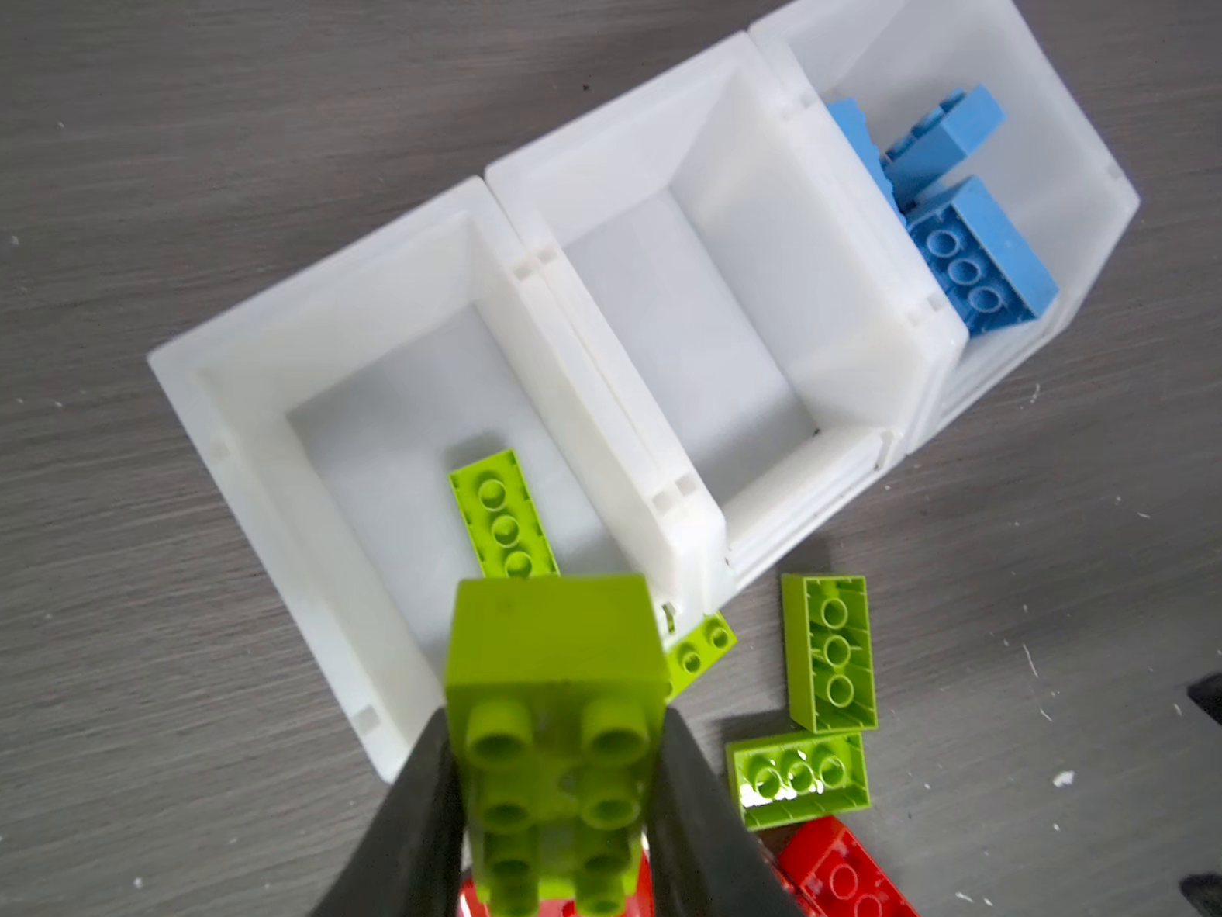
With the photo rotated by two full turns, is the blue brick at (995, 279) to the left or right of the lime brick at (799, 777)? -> Right
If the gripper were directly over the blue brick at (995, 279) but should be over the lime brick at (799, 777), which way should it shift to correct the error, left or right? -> Left
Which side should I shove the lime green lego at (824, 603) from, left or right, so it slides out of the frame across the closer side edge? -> Left
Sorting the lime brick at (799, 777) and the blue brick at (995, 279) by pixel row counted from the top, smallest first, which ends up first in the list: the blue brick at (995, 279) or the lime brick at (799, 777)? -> The blue brick
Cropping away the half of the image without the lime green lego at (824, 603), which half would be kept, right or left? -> Right
